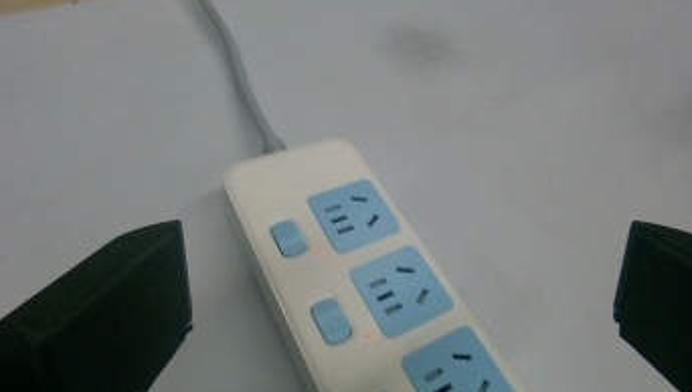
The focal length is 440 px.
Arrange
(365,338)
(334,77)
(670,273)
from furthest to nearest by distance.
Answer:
(334,77) > (365,338) > (670,273)

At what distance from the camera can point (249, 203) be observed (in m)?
0.203

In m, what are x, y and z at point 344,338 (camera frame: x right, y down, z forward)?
(0.000, 0.055, 0.169)

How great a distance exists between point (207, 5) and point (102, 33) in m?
0.077

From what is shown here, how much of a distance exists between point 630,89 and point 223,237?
0.343 metres

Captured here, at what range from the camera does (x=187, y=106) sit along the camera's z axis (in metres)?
0.276

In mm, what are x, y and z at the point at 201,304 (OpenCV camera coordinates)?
(-65, 49, 199)

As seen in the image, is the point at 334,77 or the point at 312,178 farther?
the point at 334,77

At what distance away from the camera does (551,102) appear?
0.331 meters

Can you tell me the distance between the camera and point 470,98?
32.1 cm

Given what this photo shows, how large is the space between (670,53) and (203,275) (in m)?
0.451

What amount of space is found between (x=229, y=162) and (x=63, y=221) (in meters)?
0.085

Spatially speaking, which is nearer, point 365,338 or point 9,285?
point 365,338

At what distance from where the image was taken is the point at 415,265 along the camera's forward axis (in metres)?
0.193

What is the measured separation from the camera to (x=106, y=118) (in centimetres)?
26.2

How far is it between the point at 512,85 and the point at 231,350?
277mm

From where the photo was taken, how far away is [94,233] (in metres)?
0.215

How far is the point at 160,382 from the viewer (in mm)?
177

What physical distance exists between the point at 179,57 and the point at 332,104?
0.360 feet

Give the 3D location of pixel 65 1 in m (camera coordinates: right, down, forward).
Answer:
(-0.203, -0.142, 0.328)

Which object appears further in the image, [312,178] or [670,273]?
[312,178]

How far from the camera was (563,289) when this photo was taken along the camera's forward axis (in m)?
0.228

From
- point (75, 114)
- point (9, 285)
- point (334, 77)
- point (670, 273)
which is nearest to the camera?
point (670, 273)
